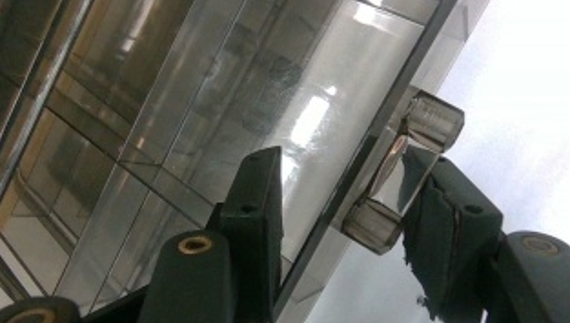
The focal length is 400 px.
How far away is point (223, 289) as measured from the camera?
62mm

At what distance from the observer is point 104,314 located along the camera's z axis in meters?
0.067

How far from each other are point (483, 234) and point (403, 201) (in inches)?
0.61

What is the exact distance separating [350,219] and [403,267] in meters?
0.094

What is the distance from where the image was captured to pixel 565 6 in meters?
0.142

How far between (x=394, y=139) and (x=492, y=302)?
0.113 feet

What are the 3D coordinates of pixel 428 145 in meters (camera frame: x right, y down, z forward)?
(0.028, -0.003, 0.075)

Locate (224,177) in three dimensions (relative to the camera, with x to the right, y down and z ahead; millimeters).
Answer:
(-28, 8, 190)

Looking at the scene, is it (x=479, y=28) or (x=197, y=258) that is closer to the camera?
(x=197, y=258)

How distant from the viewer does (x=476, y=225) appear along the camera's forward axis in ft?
0.226

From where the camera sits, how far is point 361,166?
7.8 centimetres

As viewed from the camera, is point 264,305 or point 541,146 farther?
point 541,146

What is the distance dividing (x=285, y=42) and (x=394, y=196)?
12.7 centimetres

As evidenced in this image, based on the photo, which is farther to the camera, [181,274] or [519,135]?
[519,135]

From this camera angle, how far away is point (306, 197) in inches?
7.23

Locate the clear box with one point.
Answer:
[221, 86]

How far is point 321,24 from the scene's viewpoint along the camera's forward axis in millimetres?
183

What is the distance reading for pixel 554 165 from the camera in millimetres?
138
